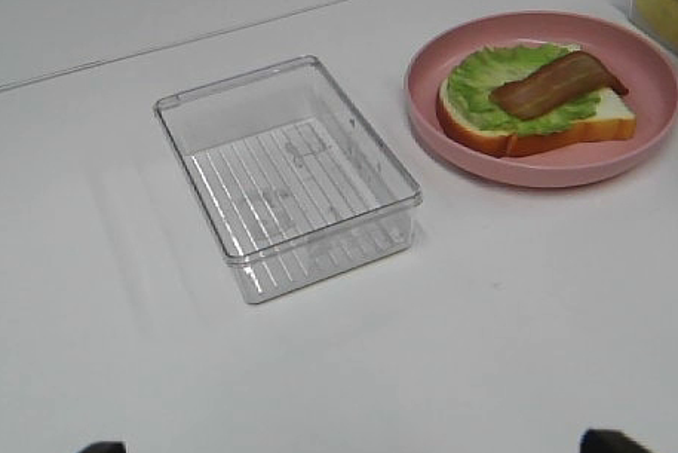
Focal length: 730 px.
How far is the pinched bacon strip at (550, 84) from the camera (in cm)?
56.4
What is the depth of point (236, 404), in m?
0.425
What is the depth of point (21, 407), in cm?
43.2
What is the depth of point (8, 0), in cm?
76.3
